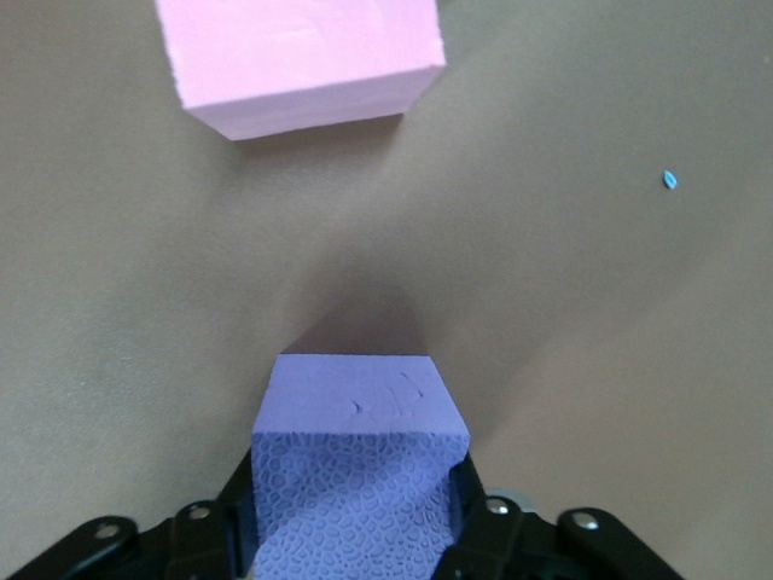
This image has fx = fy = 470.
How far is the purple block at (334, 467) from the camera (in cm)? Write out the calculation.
Actual span ≈ 5.6 cm
Opposite edges: (254, 467), (452, 467)
Apparent span = 452 - 254 = 198 px
Depth = focal length · actual span / apparent span = 470 · 5.6 / 198 = 13.3 cm
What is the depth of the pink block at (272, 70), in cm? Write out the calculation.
Actual span ≈ 6.2 cm
Opposite edges: (173, 70), (440, 70)
Apparent span = 440 - 173 = 267 px
Depth = focal length · actual span / apparent span = 470 · 6.2 / 267 = 10.9 cm
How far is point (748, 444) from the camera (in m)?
0.214
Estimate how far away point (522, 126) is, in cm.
17.2
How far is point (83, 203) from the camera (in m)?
0.160
